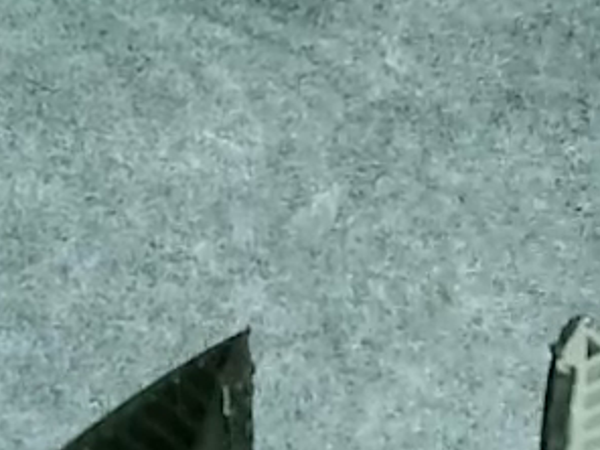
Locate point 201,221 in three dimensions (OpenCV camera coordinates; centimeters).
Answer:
(-2.0, -0.1, 19.0)

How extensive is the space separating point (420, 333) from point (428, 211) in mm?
26

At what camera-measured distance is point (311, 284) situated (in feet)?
0.625

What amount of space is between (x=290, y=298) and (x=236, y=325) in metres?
0.013

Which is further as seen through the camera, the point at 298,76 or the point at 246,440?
the point at 298,76

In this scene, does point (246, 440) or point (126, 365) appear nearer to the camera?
point (246, 440)

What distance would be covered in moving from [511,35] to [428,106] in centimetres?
2.1

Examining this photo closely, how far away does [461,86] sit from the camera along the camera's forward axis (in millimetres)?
183

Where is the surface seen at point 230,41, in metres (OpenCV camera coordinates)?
(-0.014, -0.037, 0.184)

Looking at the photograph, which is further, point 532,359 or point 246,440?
point 532,359

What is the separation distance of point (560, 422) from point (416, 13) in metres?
0.094

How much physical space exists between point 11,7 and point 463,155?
0.314ft

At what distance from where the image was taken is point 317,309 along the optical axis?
191mm

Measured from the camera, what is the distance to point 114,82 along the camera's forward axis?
186 mm

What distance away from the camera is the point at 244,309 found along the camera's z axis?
0.631 ft

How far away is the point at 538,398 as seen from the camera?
0.631ft

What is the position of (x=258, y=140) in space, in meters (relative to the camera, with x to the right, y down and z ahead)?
(-0.008, -0.017, 0.187)

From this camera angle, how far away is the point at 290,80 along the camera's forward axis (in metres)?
0.184

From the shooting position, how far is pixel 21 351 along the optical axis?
19.6cm

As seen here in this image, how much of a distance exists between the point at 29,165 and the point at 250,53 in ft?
0.168

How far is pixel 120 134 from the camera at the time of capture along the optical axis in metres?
0.188
